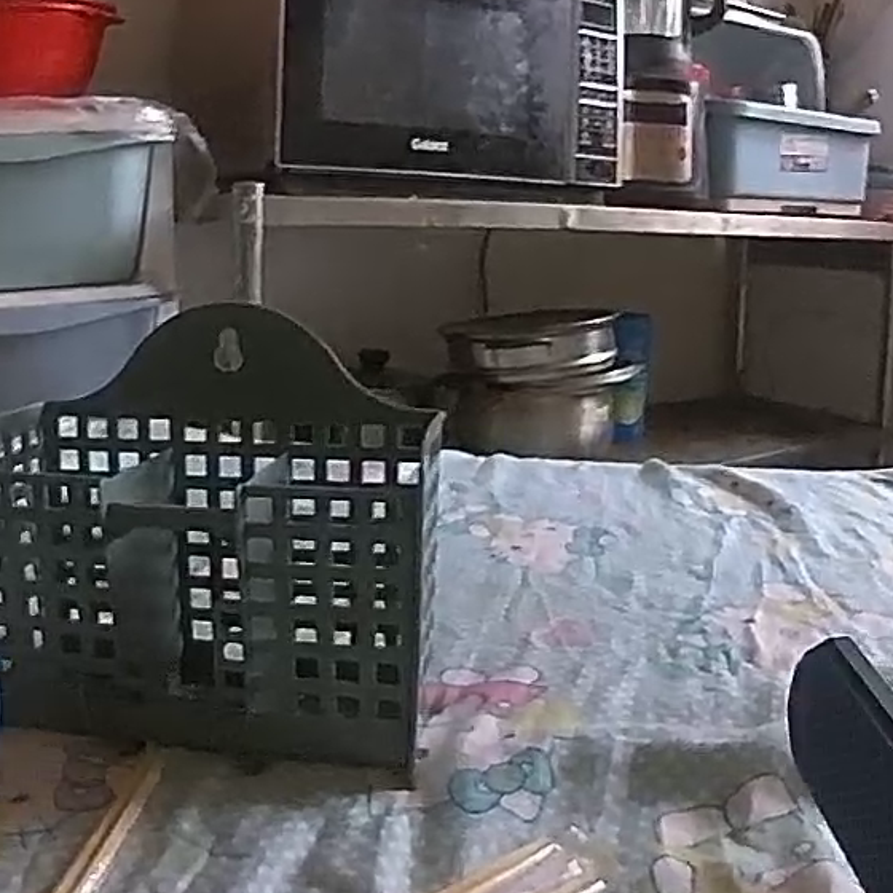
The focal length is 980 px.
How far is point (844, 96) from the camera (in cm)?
179.6
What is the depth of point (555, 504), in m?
0.651
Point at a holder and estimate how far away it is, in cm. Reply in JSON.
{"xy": [212, 590], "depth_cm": 33.9}
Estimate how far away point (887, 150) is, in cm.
173.3
